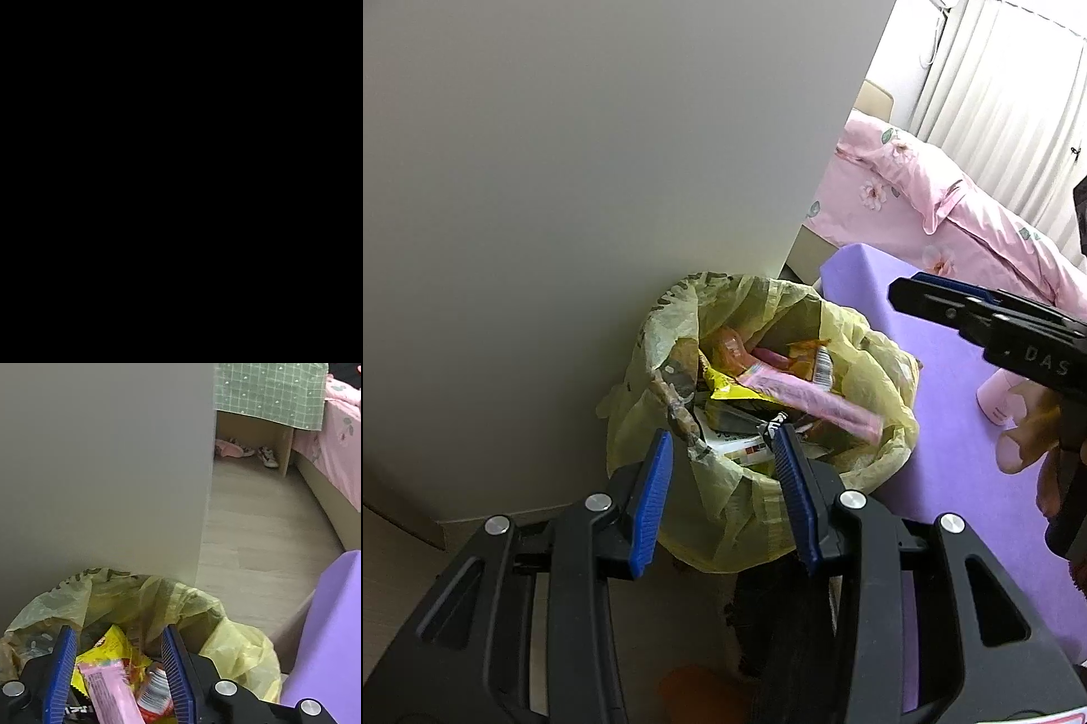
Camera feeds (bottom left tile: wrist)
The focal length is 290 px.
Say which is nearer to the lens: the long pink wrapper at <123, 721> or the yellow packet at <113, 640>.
long pink wrapper

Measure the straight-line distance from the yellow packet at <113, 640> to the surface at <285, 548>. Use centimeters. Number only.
100.9

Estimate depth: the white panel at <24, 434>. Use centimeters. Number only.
19.3

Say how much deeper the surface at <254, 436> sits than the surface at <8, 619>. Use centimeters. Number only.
147.2

